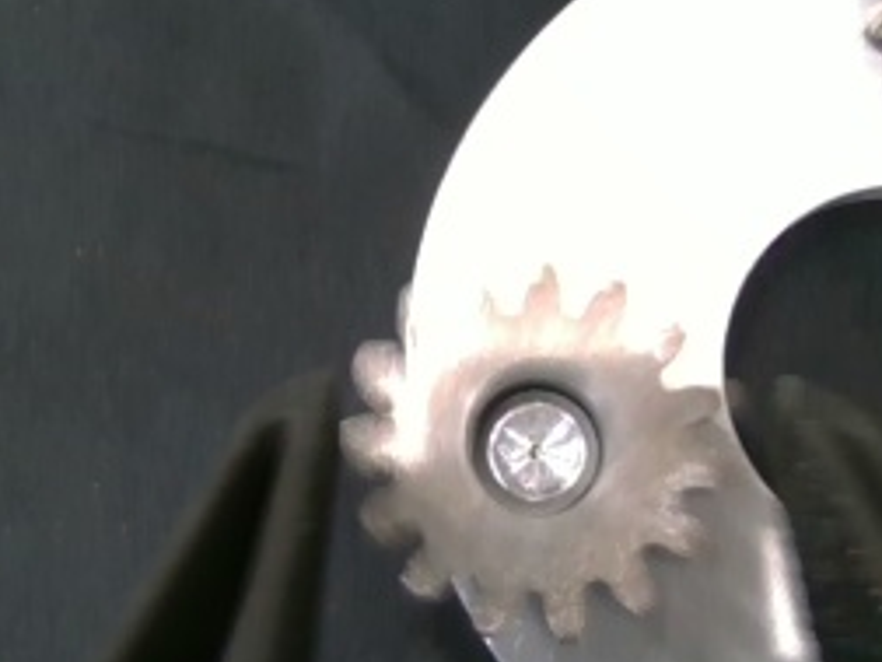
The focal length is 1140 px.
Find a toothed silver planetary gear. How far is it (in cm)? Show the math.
Location: (540, 457)
Endpoints: (364, 509), (718, 408)
Apparent size = √((718 - 364)² + (509 - 408)²) = 368 px
True size ≈ 4.0 cm
Depth = focal length · true size / apparent size = 1140 · 4.0 / 368 = 12.4 cm
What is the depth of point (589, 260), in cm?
15.9
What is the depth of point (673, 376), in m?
0.158
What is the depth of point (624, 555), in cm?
12.4
